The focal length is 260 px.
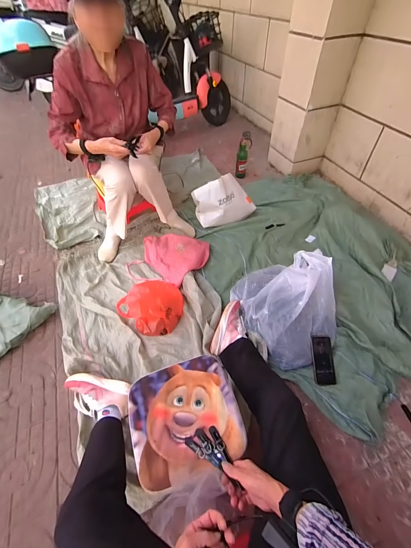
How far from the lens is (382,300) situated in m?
1.089

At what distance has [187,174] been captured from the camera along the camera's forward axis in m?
1.860

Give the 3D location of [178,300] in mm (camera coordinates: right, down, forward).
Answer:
(-113, 113, 1107)

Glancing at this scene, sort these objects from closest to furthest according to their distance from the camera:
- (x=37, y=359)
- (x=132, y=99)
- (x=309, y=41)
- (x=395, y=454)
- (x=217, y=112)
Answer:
(x=395, y=454) < (x=37, y=359) < (x=132, y=99) < (x=309, y=41) < (x=217, y=112)

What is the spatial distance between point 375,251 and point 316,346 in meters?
0.638

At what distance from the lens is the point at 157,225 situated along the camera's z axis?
1.487 m

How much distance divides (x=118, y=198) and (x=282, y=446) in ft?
3.548

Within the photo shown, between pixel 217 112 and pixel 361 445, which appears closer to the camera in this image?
pixel 361 445

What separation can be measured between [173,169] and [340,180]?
115.8cm

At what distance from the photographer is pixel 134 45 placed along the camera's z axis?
1.057 metres

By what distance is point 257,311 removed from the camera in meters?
0.998

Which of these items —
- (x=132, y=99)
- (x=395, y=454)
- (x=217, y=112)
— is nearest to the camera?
(x=395, y=454)

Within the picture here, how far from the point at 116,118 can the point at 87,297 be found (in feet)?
2.640

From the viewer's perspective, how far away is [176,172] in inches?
72.91

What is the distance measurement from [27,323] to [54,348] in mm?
153

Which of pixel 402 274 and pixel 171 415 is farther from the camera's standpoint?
pixel 402 274

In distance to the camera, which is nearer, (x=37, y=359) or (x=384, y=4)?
(x=37, y=359)

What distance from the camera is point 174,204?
161.2 cm

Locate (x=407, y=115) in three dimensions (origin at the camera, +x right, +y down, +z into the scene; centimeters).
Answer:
(96.8, -75.8, 125.2)

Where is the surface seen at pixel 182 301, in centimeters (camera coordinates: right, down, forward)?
(-10.0, 11.8, 111.9)

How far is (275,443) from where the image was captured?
0.582 m

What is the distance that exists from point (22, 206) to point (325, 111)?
1998 millimetres

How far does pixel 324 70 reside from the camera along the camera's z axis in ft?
4.523
